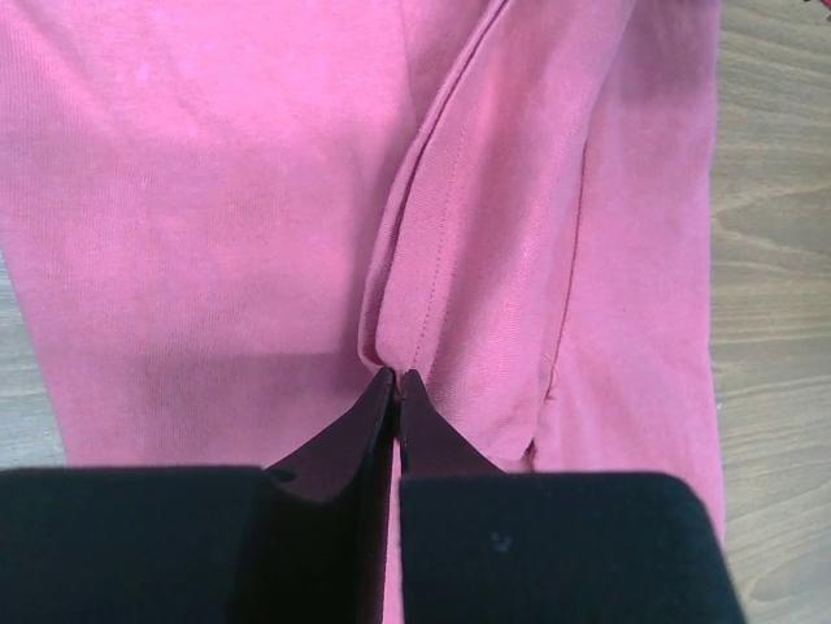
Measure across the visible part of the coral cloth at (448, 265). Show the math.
Real size ~ 25.1 cm
Endpoints: (8, 265), (708, 265)
Size in pixels = 708 - 8 = 700 px
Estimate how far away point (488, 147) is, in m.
0.169
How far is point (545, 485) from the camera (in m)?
0.033
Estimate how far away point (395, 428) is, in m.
0.099
